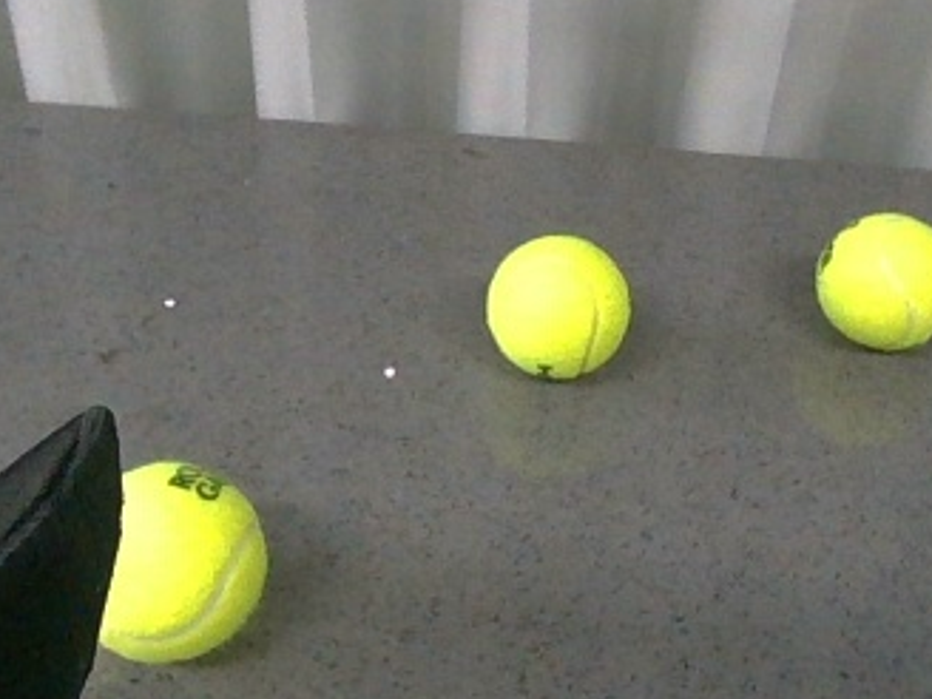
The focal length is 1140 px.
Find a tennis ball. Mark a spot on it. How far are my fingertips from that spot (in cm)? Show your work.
Where the fingertips would meet: pixel (569, 460), depth ≈ 10.2 cm
Tennis ball: pixel (186, 564), depth ≈ 36.7 cm
Ahead = object depth - fingertip depth = 36.7 - 10.2 = 26.5 cm
Right of the fingertips ≈ -10.1 cm
Down from the fingertips ≈ 9.0 cm
Straight-line distance = √(ahead² + right² + down²) = √(26.5² + (-10.1)² + 9.0²) = 29.8 cm
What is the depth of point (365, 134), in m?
0.746
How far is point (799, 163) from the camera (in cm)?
74.4
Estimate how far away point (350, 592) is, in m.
0.423
